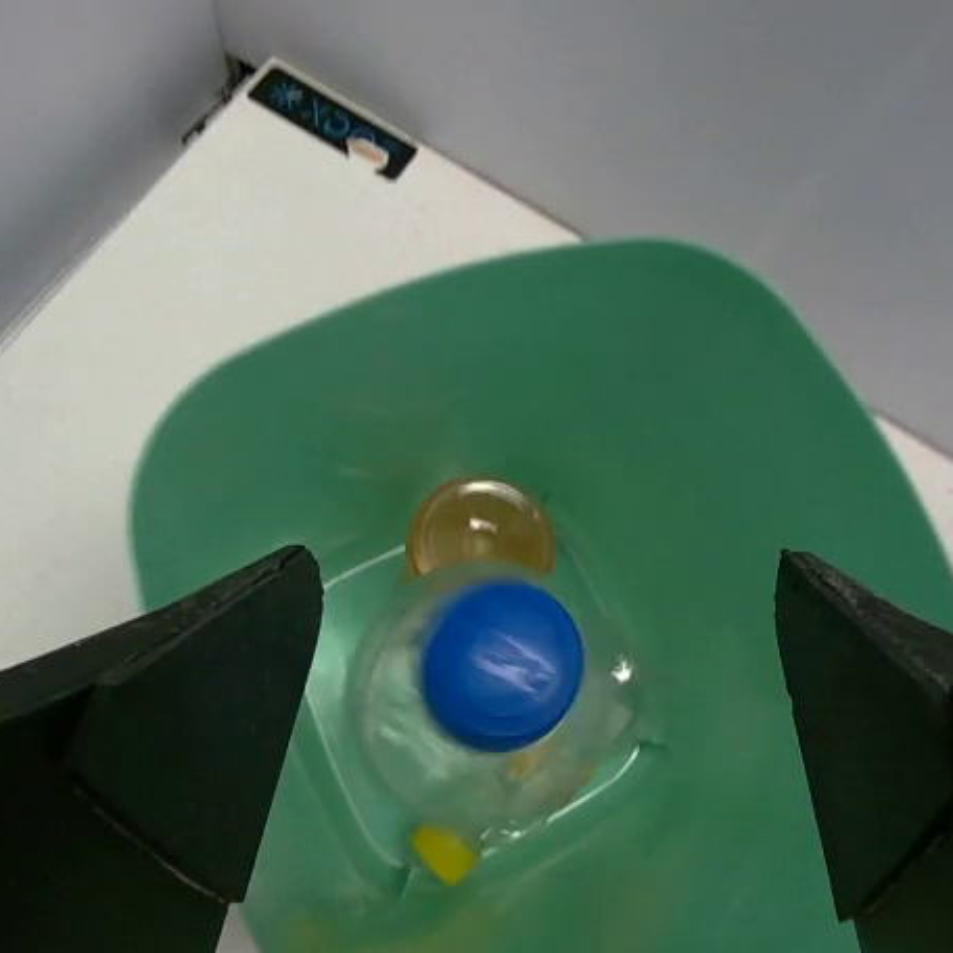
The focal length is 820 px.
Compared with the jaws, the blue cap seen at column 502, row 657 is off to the left.
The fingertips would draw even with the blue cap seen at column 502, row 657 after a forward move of 4.9 centimeters.
